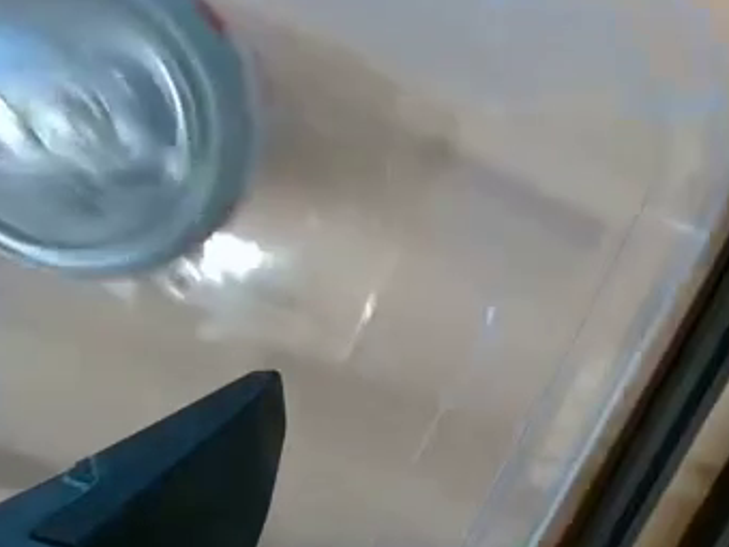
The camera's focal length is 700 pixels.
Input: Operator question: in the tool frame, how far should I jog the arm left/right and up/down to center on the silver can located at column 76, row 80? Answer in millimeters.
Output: Left 82mm, then up 47mm.
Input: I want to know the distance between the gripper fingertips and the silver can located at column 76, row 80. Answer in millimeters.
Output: 101mm.
